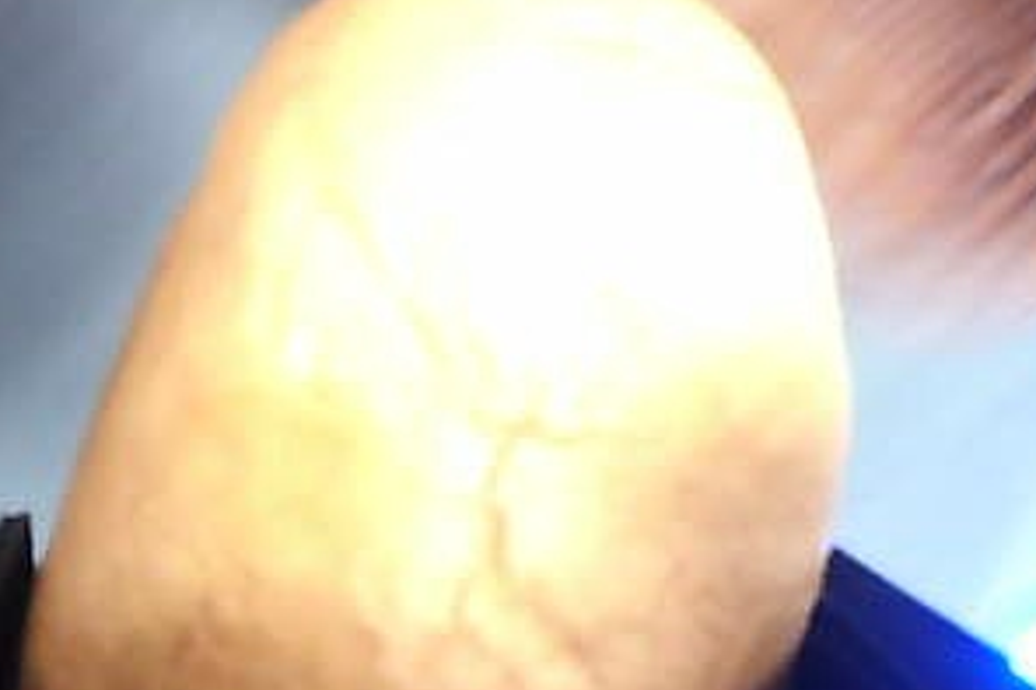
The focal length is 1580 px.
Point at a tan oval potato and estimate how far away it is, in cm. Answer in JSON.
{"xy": [439, 555], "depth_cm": 10.9}
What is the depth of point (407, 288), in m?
0.110
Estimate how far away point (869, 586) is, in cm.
12.8
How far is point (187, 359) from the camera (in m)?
0.118
